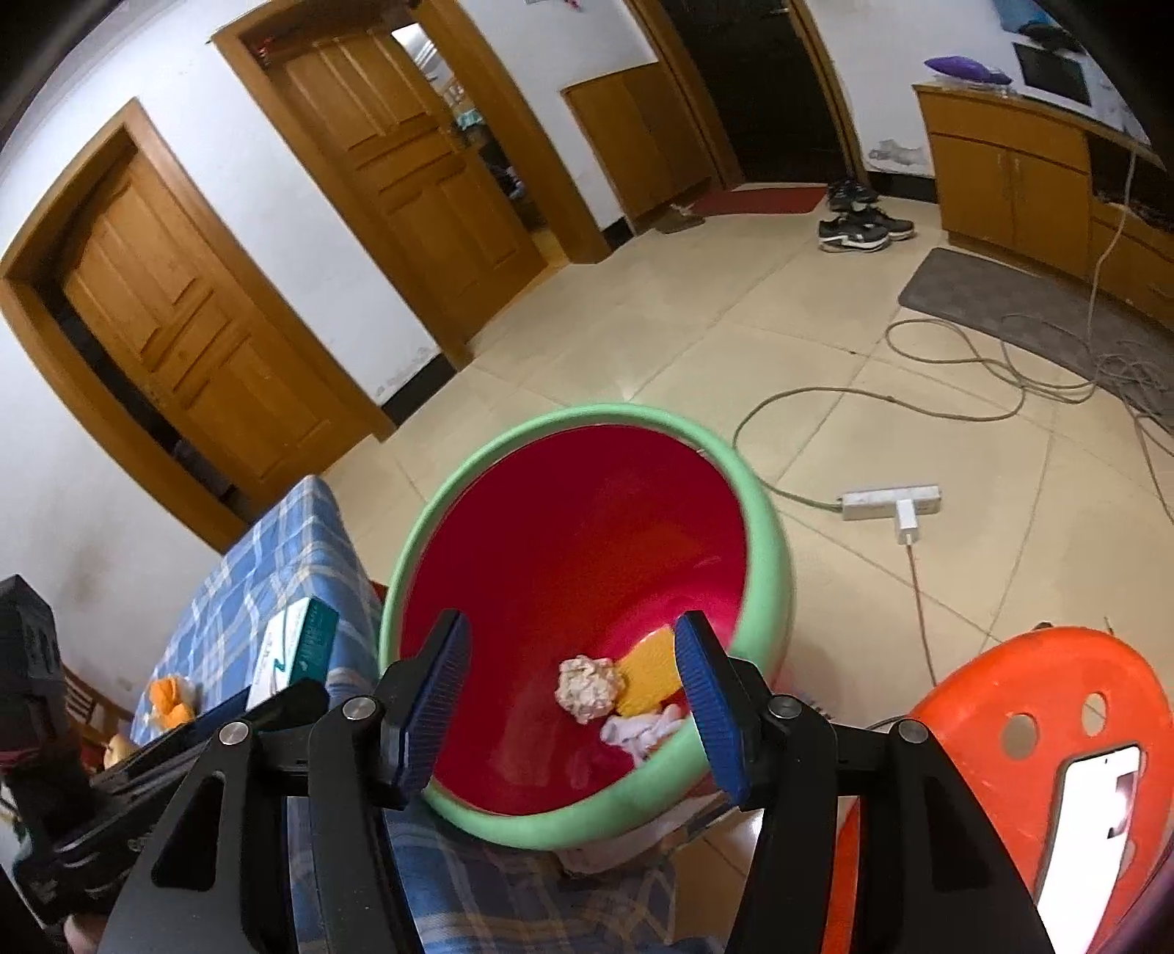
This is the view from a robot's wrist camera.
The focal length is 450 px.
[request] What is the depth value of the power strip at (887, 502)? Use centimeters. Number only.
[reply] 62.1
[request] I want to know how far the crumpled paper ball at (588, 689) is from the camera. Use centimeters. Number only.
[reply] 38.0
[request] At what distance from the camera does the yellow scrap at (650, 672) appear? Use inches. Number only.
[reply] 15.3
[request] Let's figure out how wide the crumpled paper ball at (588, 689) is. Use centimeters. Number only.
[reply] 5.4
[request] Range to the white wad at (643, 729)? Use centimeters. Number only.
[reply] 35.3
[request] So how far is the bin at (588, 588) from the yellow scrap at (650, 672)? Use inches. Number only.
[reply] 3.9
